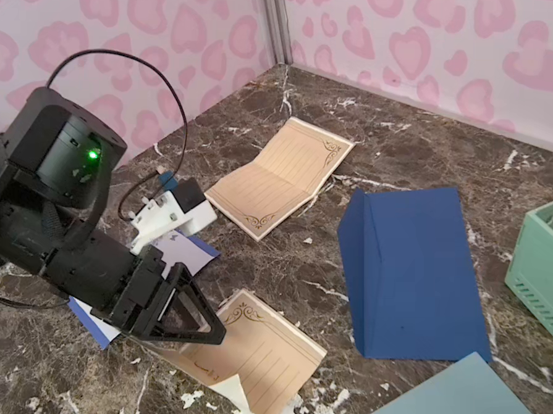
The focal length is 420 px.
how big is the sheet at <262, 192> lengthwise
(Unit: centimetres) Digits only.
18.2
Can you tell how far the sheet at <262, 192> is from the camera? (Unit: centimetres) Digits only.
57.3
